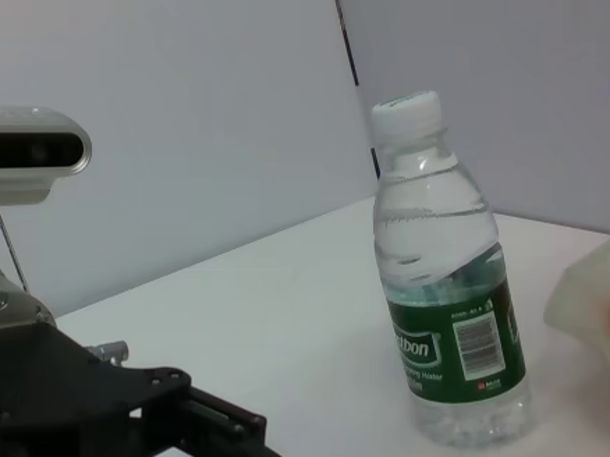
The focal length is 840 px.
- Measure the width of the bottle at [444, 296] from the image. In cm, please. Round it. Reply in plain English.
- Measured across, the bottle at [444, 296] comes to 6 centimetres.
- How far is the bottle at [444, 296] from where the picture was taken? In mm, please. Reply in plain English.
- From the viewpoint of this photo, the bottle at [444, 296] is 405 millimetres away.
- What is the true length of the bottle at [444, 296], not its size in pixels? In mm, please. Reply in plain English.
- Based on the photo, the length of the bottle at [444, 296] is estimated at 179 millimetres.
